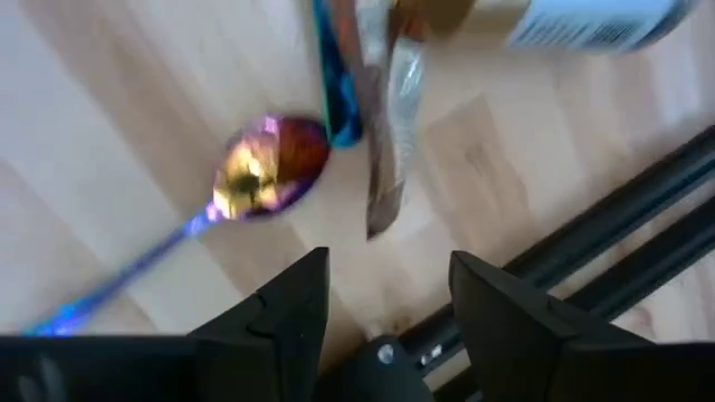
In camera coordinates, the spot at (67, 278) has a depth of 0.175 metres.
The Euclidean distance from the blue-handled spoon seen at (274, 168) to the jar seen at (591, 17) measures 0.160 metres.
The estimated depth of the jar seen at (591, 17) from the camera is 0.158 metres.
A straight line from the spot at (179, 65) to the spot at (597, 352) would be 0.184 metres long.
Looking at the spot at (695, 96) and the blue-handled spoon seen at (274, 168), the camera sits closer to the blue-handled spoon seen at (274, 168).
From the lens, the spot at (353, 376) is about 0.203 metres away.
